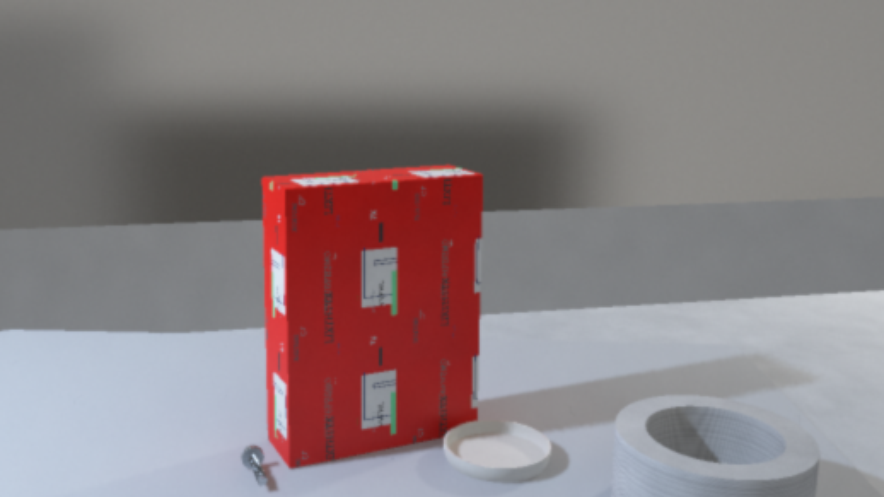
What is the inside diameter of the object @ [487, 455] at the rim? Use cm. 7
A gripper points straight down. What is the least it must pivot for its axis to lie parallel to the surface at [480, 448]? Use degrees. 90
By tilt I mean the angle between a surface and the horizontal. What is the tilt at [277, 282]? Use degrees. 90
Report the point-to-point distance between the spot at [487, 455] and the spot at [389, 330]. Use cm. 10
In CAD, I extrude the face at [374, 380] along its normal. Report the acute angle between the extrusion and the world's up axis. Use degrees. 90
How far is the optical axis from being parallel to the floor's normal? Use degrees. 76
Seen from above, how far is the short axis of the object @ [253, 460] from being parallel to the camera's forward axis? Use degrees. 68
